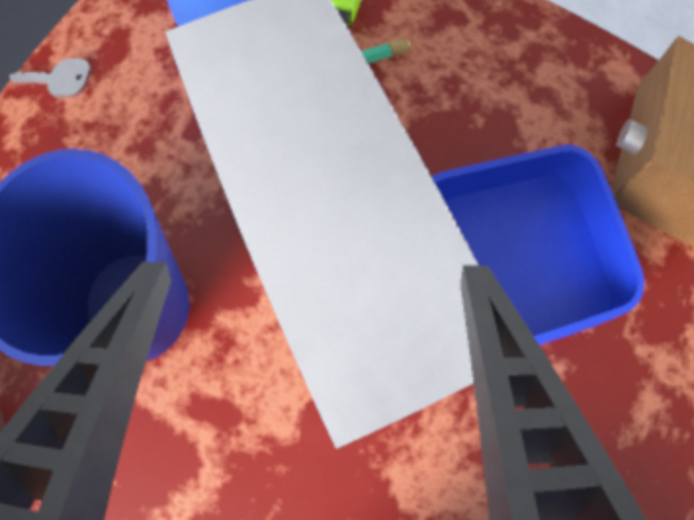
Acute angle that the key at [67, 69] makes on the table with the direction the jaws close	5 degrees
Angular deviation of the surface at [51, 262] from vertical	8 degrees
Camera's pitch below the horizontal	74 degrees
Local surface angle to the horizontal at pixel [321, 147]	0 degrees
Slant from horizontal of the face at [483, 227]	0 degrees
